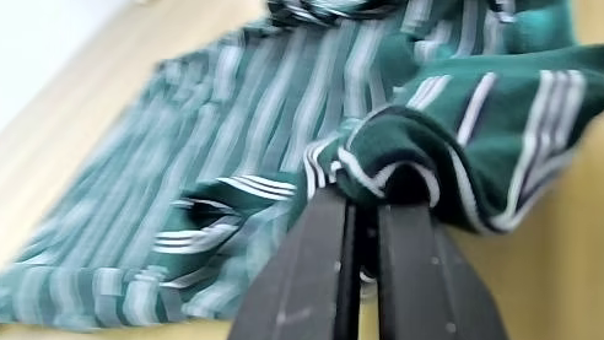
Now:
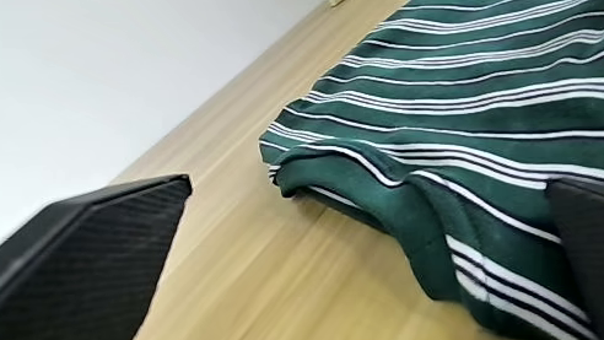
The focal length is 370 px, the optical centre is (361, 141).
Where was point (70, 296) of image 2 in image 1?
on the gripper
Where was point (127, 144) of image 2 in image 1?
out of view
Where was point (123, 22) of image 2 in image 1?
out of view
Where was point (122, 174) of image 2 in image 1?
out of view
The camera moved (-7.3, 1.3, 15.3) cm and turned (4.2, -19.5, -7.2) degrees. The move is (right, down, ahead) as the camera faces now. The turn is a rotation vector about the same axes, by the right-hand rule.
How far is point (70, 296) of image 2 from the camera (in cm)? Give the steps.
Same point in image 1: it moves with the camera, so can't triangulate
Depth ≈ 5.7 cm
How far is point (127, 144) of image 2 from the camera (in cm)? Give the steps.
Same point in image 1: out of view, so can't triangulate
Depth ≈ 58.8 cm
